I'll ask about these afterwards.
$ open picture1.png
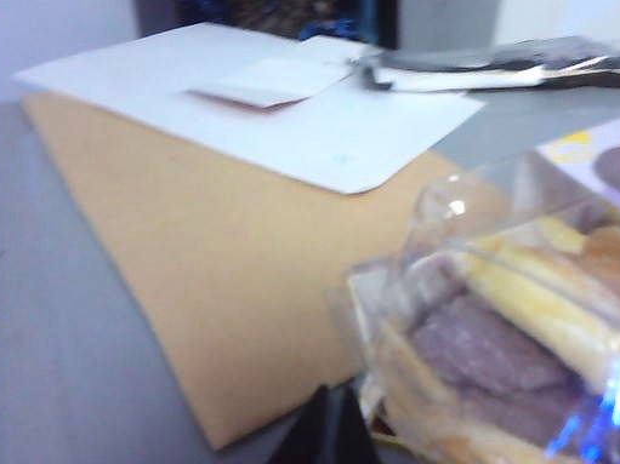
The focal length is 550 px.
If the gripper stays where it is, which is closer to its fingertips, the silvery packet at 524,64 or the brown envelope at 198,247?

brown envelope

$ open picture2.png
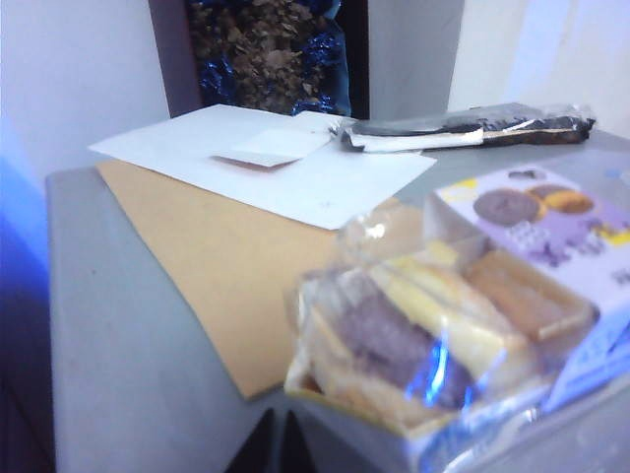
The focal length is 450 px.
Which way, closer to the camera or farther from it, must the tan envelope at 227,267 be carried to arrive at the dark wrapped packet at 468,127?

farther

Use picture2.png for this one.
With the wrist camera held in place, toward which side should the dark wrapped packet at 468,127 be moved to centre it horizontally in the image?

left

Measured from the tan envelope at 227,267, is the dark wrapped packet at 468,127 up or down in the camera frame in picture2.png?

up

